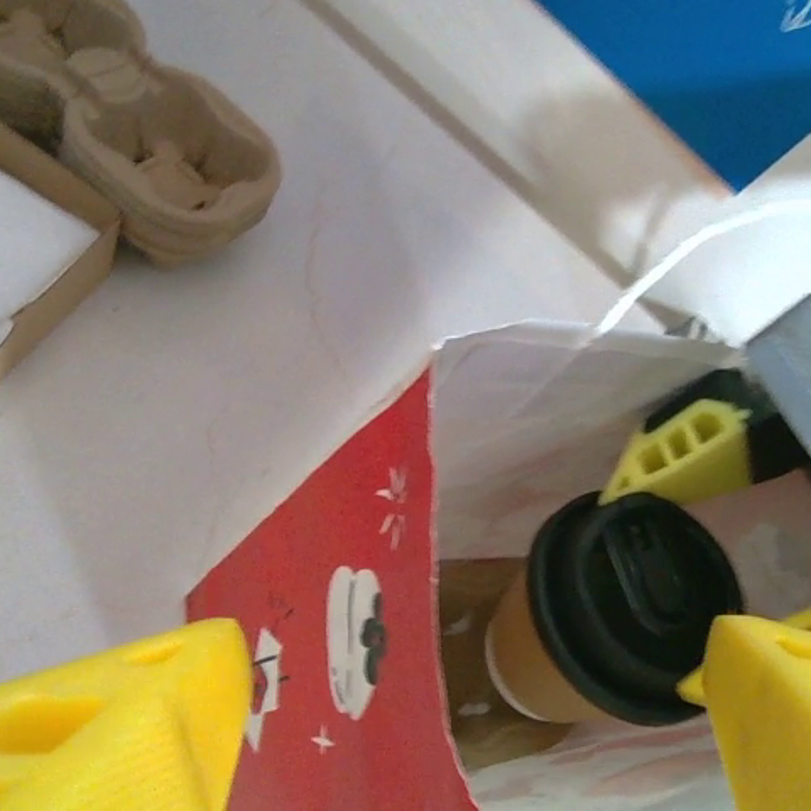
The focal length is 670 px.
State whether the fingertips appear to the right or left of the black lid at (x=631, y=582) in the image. Left.
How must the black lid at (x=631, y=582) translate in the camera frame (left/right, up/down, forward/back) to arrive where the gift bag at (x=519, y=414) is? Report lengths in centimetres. 4.0 cm to the left, 5.9 cm up and 0.3 cm back.
